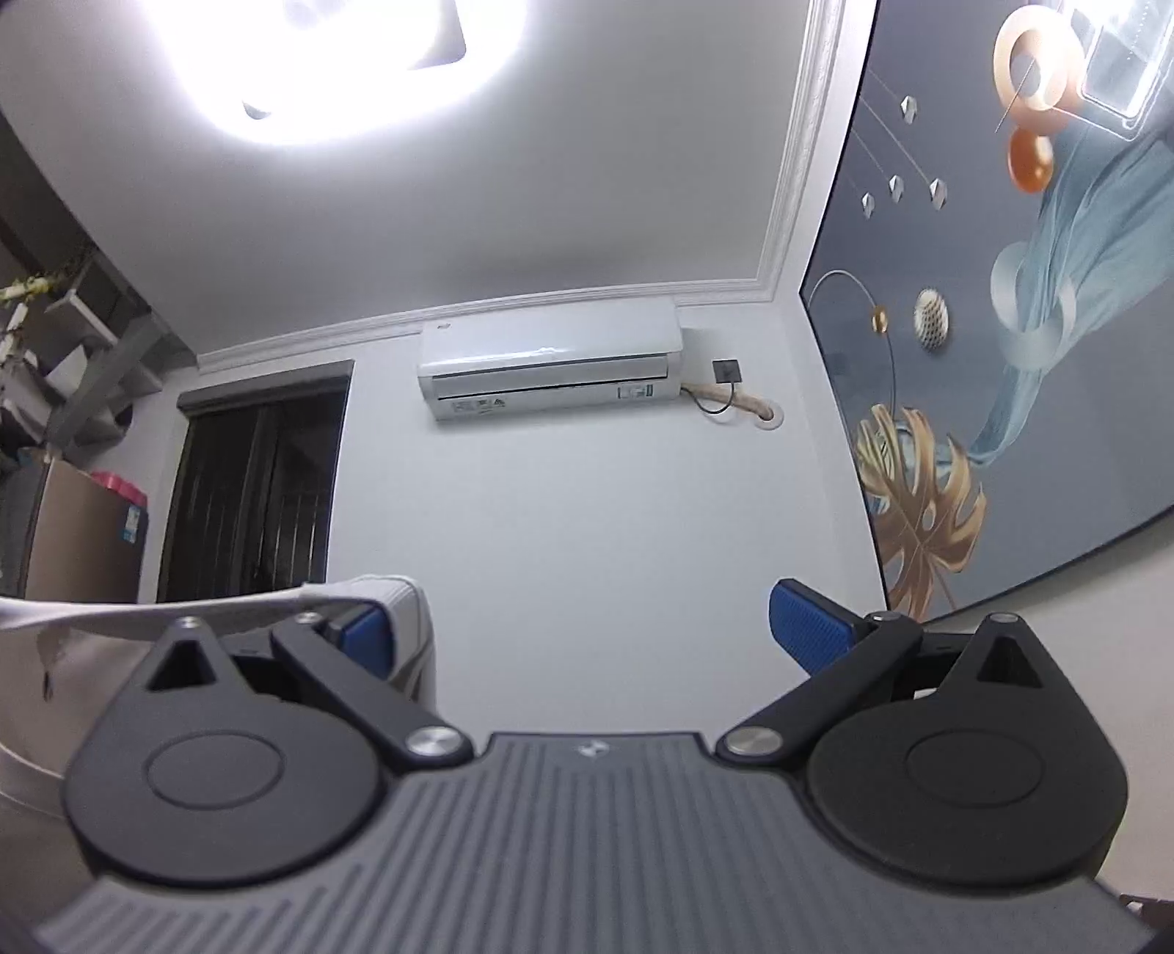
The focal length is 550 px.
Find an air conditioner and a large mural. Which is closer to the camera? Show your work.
Air conditioner: at (593, 352), depth ≈ 155.3 cm
Large mural: at (988, 289), depth ≈ 65.4 cm
Depths: 65.4 < 155.3
Closer to the camera: large mural
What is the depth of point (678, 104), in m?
1.149
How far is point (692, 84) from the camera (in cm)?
109.1
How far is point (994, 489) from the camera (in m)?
0.700
